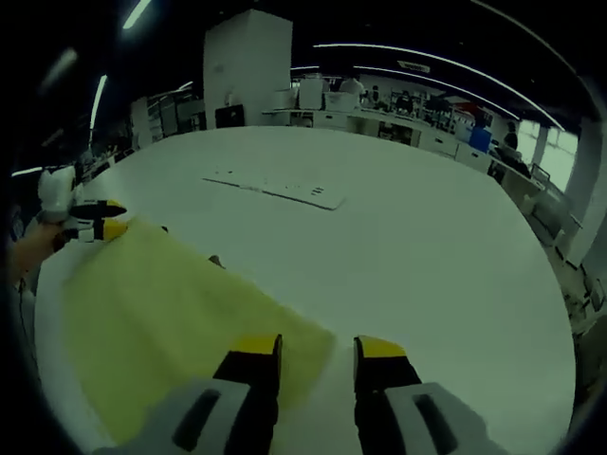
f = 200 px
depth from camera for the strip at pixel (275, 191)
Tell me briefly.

About 30.1 centimetres from the camera.

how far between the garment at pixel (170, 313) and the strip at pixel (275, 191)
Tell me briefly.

~23.0 centimetres

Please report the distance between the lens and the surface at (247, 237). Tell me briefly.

22.0 centimetres or so.

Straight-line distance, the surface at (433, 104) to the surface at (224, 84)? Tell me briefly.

Looks like 468.0 centimetres.

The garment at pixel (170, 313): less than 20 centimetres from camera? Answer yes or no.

yes

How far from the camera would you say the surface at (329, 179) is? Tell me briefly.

Roughly 33.4 centimetres.

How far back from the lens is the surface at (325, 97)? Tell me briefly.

Approximately 178.5 centimetres.

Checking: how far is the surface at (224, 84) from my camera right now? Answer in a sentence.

That's 197.5 centimetres.

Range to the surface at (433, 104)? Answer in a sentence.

Its depth is about 346.0 centimetres.

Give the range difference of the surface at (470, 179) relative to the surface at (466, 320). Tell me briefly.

29.2 centimetres more distance.

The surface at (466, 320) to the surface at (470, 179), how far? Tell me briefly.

Straight line: 50.0 centimetres.

